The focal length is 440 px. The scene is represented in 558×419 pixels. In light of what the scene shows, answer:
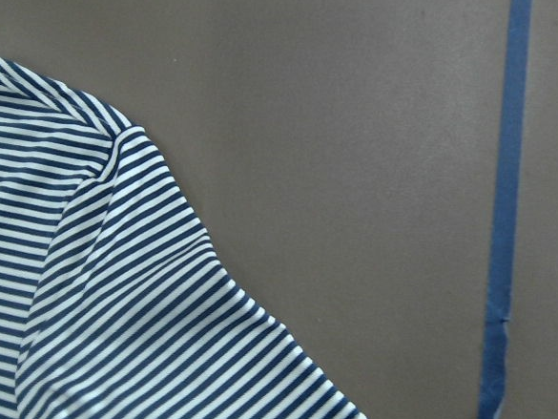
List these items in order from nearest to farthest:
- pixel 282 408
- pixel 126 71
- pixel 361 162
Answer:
pixel 282 408
pixel 361 162
pixel 126 71

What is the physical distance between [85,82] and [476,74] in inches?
8.09

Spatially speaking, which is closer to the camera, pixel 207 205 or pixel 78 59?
pixel 207 205

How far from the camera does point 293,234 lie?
0.210 meters

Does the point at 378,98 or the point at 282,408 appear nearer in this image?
the point at 282,408

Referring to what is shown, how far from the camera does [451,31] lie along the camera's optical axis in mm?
223

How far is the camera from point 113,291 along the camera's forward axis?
0.209 m

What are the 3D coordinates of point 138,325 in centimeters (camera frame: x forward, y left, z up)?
(20.5, 6.5, -5.4)

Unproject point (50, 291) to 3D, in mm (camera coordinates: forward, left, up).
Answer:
(212, 109, -39)

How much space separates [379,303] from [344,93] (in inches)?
4.13

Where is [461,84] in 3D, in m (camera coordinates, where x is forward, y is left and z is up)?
(0.216, -0.090, 0.061)

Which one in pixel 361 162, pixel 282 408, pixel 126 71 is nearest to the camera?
pixel 282 408

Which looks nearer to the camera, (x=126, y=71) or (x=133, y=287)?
(x=133, y=287)

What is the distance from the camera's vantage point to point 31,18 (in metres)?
0.257

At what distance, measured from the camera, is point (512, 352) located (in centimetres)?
18.6

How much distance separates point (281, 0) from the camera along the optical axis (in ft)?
0.784

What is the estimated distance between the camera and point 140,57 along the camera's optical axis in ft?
0.794

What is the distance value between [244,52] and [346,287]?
13.3 cm

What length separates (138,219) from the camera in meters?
0.216

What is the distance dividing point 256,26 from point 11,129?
5.60 inches

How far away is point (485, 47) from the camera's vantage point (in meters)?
0.219

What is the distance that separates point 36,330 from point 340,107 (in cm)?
18.1

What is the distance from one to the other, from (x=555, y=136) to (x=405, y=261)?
0.303 feet
